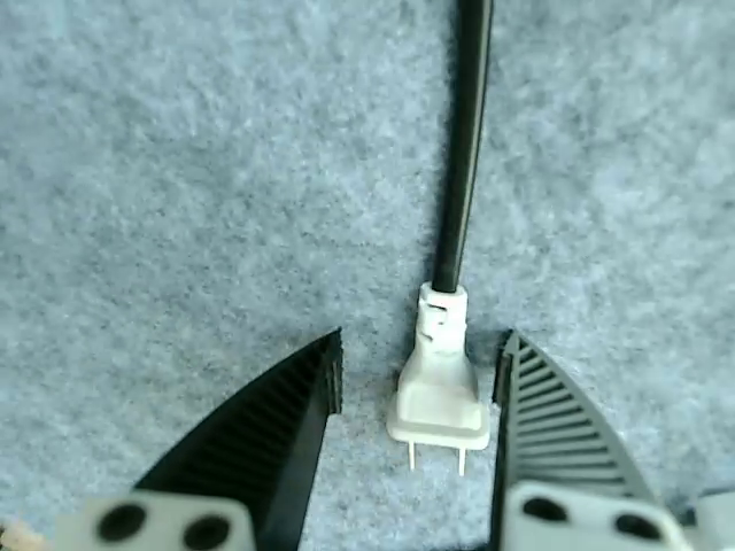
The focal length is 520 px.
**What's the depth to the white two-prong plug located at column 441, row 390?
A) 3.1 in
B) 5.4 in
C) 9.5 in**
B)

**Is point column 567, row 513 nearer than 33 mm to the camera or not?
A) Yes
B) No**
B)

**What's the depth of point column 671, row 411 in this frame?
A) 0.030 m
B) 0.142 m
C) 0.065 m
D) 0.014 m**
B)

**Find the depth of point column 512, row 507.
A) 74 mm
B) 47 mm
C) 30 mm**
A)

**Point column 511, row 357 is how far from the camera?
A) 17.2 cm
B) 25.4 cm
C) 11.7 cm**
C)

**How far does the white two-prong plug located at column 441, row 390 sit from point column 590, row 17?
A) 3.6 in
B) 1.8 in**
A)

